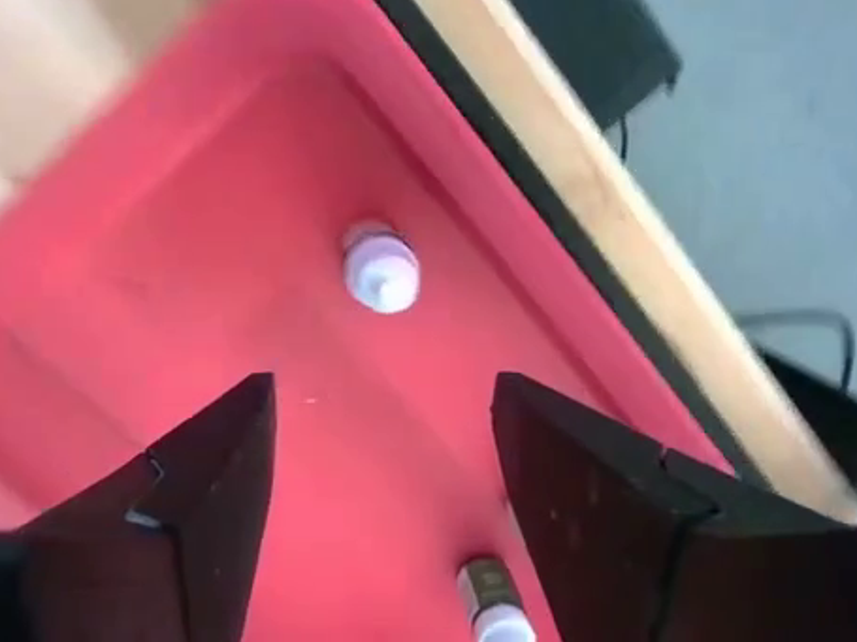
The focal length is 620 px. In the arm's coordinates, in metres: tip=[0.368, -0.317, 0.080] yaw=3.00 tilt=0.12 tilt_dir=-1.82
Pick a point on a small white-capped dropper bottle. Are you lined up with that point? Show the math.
Small white-capped dropper bottle: at (379, 270)
Going straight down, the gripper lands at: (370, 298)
Error right in the image ≈ -0.001 m
Error up in the image ≈ 0.017 m
Image right, in the arm's axes = (cos(yaw), sin(yaw)) = (cos(3.00), sin(3.00)) = (-0.990, 0.141)
Image up, in the arm's axes = (-sin(yaw), cos(yaw)) = (-0.141, -0.990)
Move = error right · image right + error up · image up = -0.001 · (-0.990, 0.141) + 0.017 · (-0.141, -0.990) = (-0.001, -0.017) m
Goal = tip + move = (0.368, -0.317) + (-0.001, -0.017) = (0.367, -0.334) m
Length of the move = √((-0.001)² + (-0.017)²) = 0.017 m
Lined up (within 0.02 m)? 0.017 < 0.02, so yes
